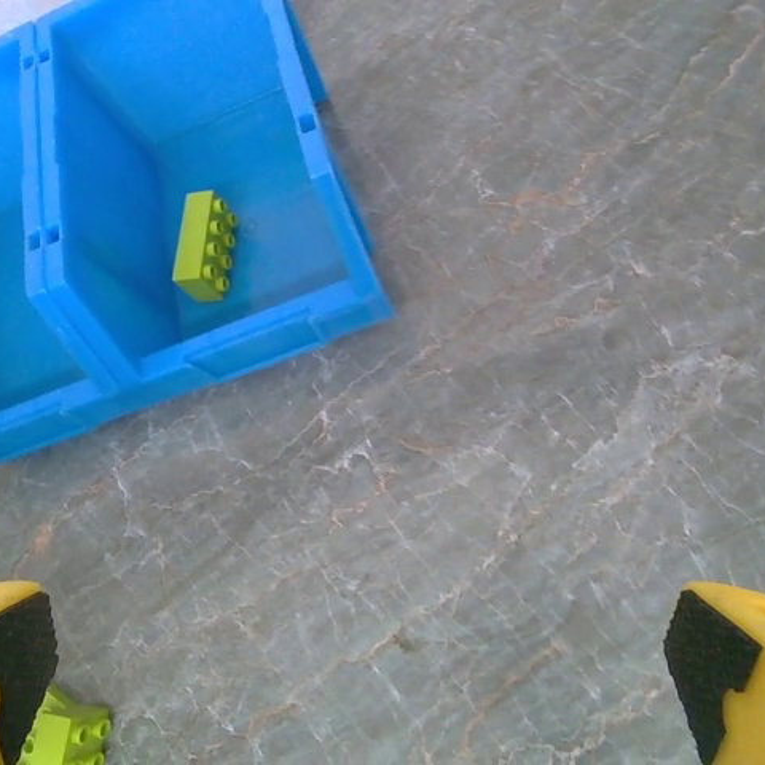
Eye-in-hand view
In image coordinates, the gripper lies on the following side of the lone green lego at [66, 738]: right.
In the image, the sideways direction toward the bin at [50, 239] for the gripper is left.
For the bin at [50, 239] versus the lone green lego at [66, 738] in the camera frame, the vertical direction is up.
